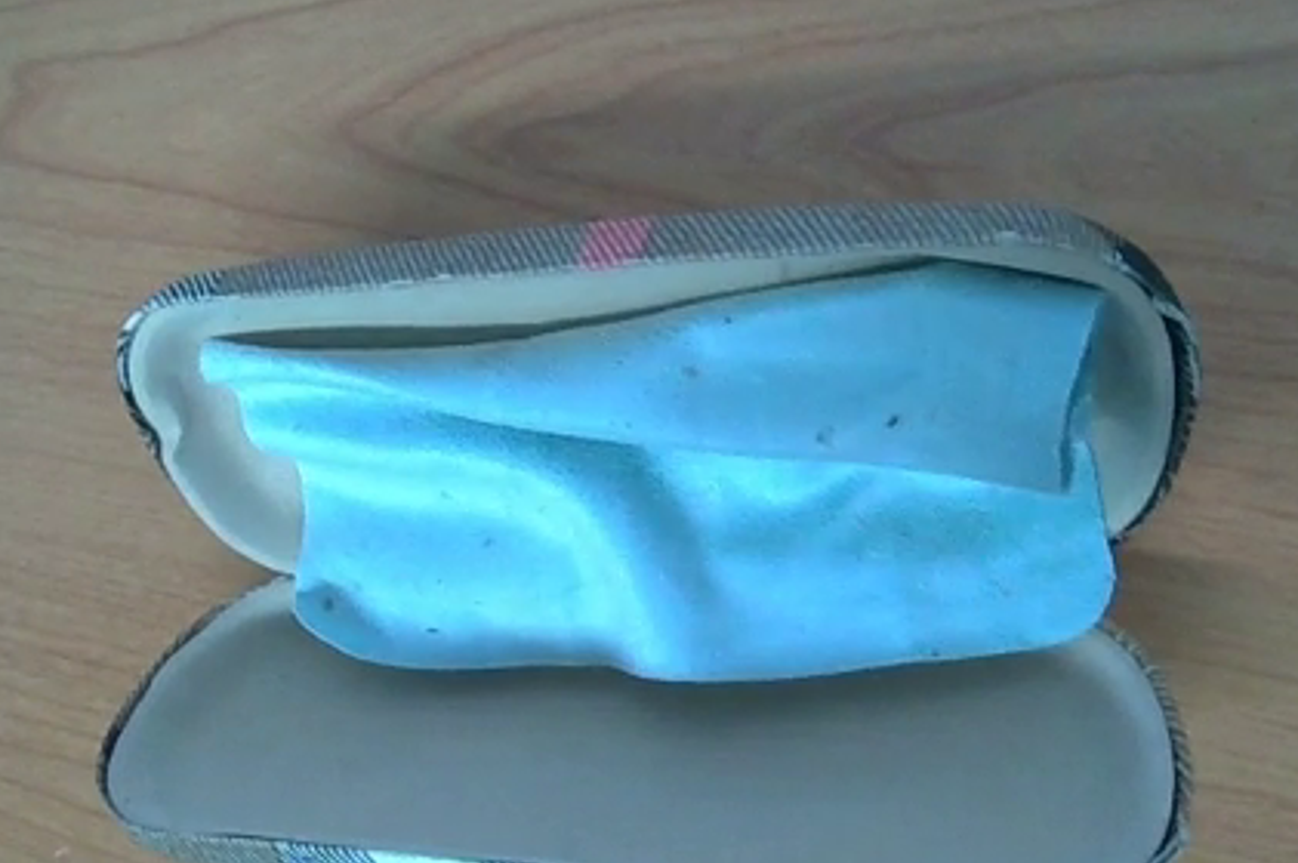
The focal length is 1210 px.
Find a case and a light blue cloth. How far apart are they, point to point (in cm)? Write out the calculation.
Case: pixel (997, 802), depth ≈ 15.0 cm
Light blue cloth: pixel (803, 479), depth ≈ 18.1 cm
Offset in the image plane ≈ 4.6 cm
Depth offset = 18.1 - 15.0 = 3.1 cm
Distance = √(offset in the image plane² + depth offset²) = √(4.6² + 3.1²) = 5.5 cm
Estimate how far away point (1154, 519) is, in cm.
18.0
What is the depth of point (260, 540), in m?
0.219
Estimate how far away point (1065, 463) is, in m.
0.149
